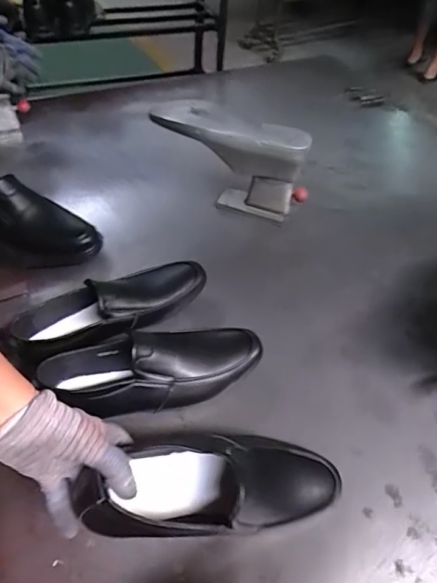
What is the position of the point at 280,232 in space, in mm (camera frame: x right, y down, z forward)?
(120, -116, 882)

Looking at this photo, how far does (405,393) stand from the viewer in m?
0.649

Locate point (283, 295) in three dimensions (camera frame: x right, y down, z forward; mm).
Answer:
(126, 8, 870)

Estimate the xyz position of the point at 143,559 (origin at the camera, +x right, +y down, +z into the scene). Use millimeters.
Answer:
(-83, 294, 497)

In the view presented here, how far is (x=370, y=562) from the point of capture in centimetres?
51.0

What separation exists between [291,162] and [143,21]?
1.060 m

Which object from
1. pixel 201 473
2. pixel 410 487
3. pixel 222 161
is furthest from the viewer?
pixel 222 161

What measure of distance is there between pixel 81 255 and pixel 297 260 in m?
0.411

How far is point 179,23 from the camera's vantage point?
1424mm

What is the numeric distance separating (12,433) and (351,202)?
801mm

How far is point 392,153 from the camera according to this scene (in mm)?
1025

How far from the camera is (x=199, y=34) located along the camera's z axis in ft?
4.337

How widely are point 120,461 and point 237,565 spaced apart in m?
0.223

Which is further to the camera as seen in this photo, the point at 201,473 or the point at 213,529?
the point at 201,473

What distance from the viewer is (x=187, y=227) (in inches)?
36.14

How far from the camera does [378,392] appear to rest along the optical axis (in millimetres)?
643

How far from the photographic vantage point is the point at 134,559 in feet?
1.634

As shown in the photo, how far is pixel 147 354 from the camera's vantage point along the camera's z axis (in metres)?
0.580

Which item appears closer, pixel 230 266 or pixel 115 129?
pixel 230 266

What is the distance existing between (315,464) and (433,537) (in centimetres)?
15.8

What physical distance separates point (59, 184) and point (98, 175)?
92 mm

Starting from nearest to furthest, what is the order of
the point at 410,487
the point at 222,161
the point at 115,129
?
the point at 410,487 < the point at 222,161 < the point at 115,129

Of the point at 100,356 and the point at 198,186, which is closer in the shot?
the point at 100,356
